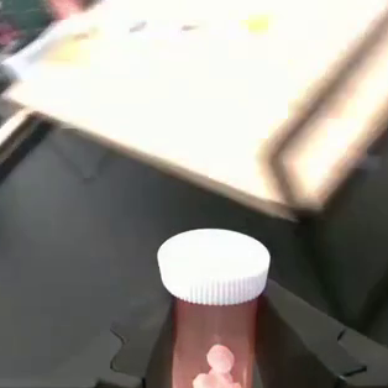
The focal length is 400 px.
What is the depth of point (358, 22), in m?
0.19
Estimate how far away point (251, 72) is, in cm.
21.4
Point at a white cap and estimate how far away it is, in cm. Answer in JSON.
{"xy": [214, 267], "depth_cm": 9.1}
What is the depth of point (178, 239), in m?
0.10
